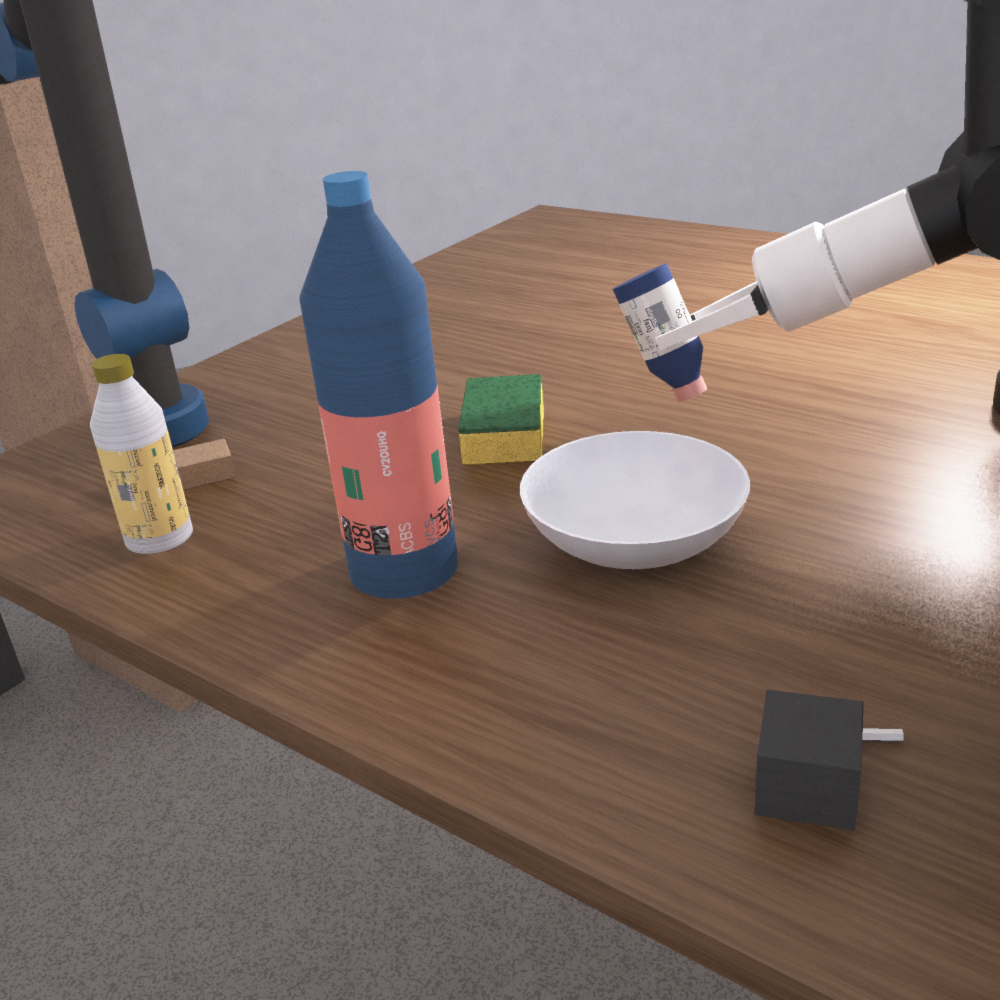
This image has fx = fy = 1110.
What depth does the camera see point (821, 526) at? Point (821, 526) sits about 35.1 inches away.
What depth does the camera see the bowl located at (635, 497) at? The bowl located at (635, 497) sits about 37.0 inches away.
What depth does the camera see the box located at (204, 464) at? The box located at (204, 464) sits about 40.6 inches away.
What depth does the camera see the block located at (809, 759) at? The block located at (809, 759) sits about 23.8 inches away.
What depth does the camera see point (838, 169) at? Point (838, 169) sits about 165.7 inches away.
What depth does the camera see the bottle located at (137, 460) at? The bottle located at (137, 460) sits about 35.3 inches away.
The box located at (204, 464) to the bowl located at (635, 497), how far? I get 15.8 inches.
